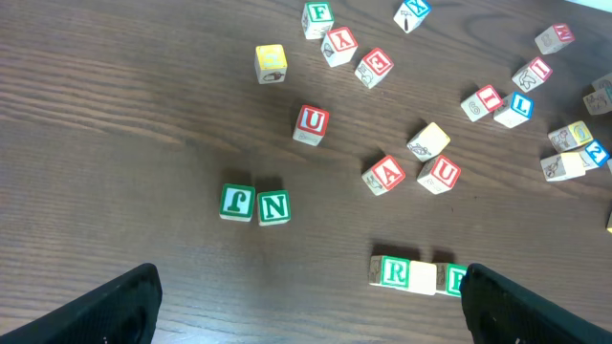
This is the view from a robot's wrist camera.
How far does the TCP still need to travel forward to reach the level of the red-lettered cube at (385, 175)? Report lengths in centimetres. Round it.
23 cm
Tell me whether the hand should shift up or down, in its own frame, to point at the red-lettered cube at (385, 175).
down
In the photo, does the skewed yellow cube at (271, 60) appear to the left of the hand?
yes
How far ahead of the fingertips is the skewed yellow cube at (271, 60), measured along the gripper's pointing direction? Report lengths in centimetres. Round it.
29 cm
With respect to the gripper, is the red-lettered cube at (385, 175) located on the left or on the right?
right
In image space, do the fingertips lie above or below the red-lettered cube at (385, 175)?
below
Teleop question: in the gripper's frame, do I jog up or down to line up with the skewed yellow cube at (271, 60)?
up
